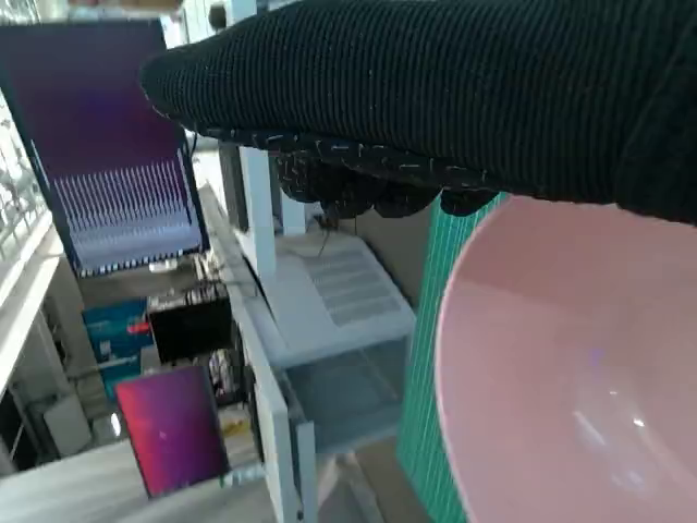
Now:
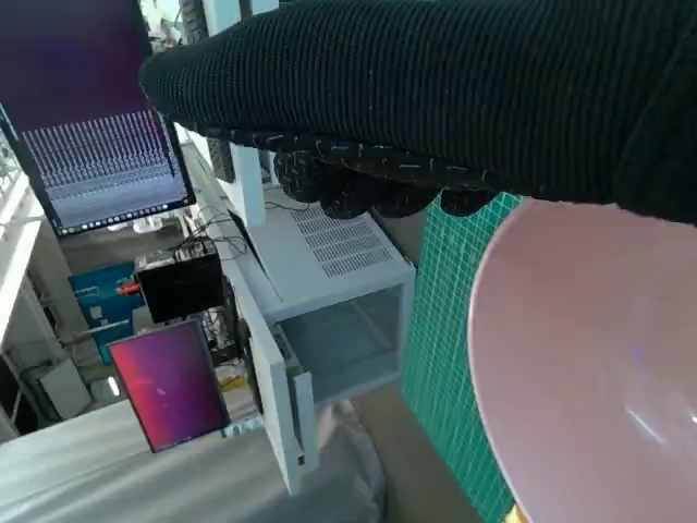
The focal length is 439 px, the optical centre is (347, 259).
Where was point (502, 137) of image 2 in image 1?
on the gripper
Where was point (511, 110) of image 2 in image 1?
on the gripper
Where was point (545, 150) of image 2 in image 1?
on the gripper
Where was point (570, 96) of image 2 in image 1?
on the gripper
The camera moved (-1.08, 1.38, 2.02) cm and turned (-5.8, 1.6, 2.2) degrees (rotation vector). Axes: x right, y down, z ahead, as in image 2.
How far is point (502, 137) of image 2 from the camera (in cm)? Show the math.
Match in image 1: it moves with the camera, so can't triangulate
Depth by eye ≈ 6.0 cm
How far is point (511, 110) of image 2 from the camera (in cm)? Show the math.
Match in image 1: it moves with the camera, so can't triangulate
Depth by eye ≈ 5.8 cm
